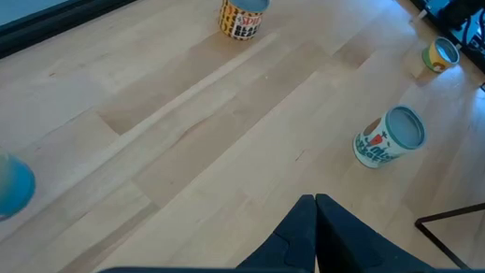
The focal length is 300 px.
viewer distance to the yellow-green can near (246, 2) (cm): 41.8
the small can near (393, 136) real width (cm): 5.9
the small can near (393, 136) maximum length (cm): 10.1
